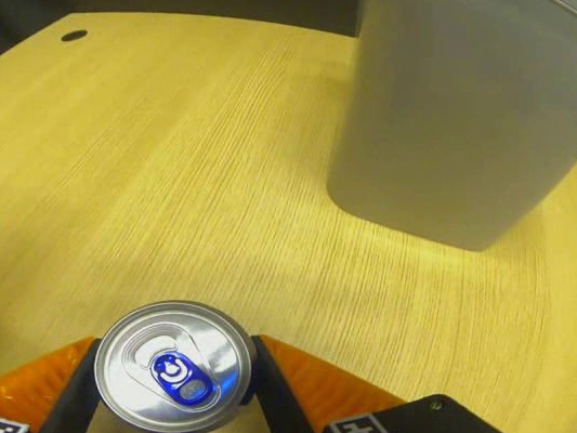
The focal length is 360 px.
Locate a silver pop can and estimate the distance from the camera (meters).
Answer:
(174, 368), 0.111 meters

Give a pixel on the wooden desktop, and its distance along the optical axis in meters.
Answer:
(130,166), 0.287 meters

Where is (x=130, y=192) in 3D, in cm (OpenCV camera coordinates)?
(-13.4, -2.3, 27.0)

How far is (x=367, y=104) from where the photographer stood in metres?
0.21

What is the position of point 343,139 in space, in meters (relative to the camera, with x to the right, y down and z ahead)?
(0.045, -0.065, 0.256)

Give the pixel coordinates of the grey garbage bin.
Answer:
(476, 90)

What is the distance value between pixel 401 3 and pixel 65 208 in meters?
0.30

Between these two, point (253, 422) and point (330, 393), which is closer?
point (330, 393)

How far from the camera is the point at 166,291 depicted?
22.4cm

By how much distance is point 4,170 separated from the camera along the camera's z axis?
0.26 m

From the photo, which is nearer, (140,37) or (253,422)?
(253,422)

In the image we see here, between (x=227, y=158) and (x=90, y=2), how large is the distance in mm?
586

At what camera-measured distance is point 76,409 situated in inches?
3.29

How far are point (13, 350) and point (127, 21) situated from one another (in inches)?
25.21

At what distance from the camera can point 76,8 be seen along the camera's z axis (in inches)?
19.97

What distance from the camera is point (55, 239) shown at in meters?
0.23

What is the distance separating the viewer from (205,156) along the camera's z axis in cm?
30.9

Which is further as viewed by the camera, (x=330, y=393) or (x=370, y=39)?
(x=370, y=39)

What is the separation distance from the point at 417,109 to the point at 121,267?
23.7 cm

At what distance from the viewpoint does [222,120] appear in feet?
1.13
